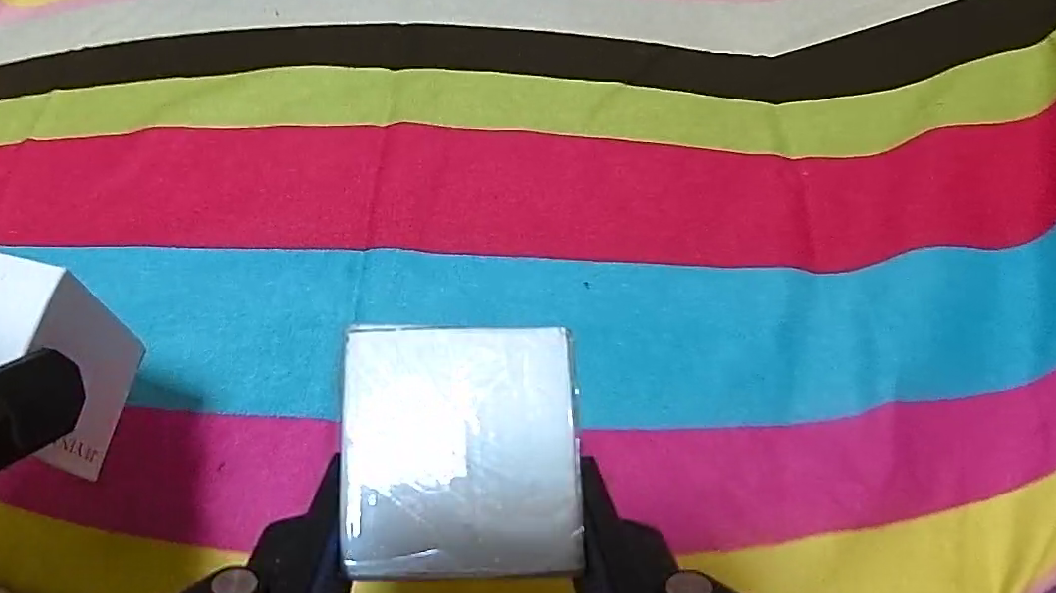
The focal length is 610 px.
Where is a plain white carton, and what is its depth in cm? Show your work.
Pixel: (457, 479)
Endpoints: (461, 329), (461, 577)
Span in pixels = 577 - 329 = 248 px
Real span ~ 4.1 cm
Depth = focal length * real span / span in pixels = 610 * 4.1 / 248 = 10.1 cm
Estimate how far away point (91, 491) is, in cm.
15.7
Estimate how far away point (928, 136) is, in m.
0.227
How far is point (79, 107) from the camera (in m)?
0.255
